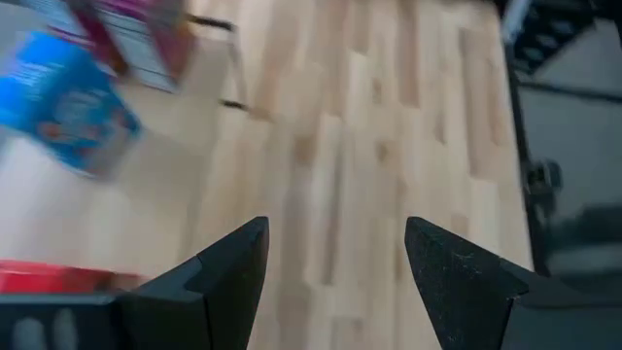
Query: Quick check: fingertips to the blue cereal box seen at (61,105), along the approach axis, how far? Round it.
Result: approximately 0.14 metres
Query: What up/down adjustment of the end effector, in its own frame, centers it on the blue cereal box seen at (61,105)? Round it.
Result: 0.03 metres up
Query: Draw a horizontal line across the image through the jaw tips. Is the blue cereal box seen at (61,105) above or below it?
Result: above
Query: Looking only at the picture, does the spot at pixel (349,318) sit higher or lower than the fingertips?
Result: lower
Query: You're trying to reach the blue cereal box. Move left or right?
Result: left
